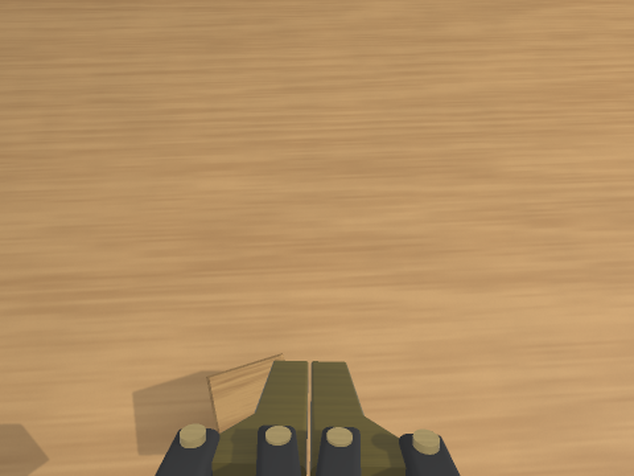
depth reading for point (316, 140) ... 11.6 in
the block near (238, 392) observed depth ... 6.7 in
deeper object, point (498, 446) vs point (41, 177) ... Point (41, 177)
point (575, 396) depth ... 8.3 in
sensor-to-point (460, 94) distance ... 12.9 in
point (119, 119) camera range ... 11.7 in
